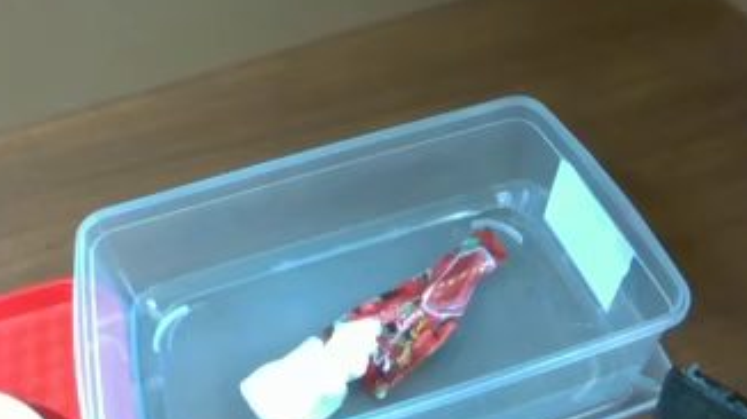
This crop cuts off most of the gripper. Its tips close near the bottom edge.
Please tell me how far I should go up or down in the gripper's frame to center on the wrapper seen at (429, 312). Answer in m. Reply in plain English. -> The up/down offset of the wrapper seen at (429, 312) from the tool axis, in the gripper's frame, is 0.236 m down.
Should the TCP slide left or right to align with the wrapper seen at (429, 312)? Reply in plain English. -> Aligning the TCP with the wrapper seen at (429, 312) requires a shift to the right.
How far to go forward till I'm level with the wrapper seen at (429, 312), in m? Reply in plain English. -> For the fingertips to be even with the wrapper seen at (429, 312), the arm must advance 0.315 m.
